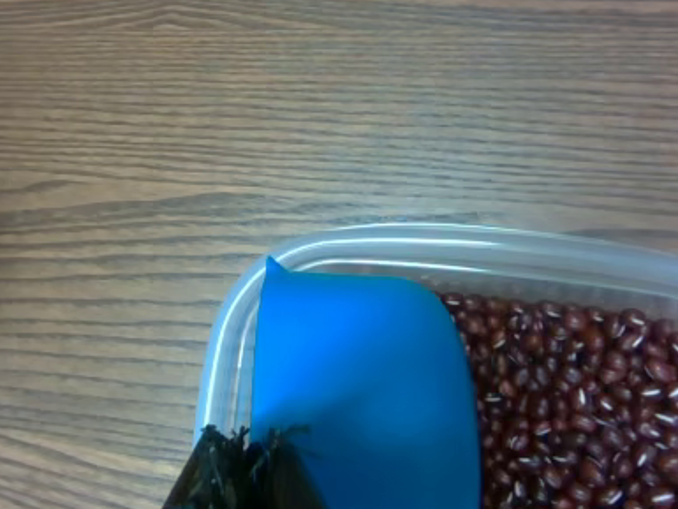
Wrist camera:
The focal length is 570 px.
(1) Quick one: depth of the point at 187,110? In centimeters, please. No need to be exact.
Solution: approx. 26 cm
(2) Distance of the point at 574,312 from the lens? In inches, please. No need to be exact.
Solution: approx. 8 in
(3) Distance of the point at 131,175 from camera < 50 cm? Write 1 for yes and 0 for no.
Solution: 1
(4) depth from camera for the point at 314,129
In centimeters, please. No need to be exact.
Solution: approx. 25 cm
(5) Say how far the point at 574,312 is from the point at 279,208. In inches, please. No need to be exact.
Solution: approx. 5 in
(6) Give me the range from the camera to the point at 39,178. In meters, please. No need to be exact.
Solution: approx. 0.26 m
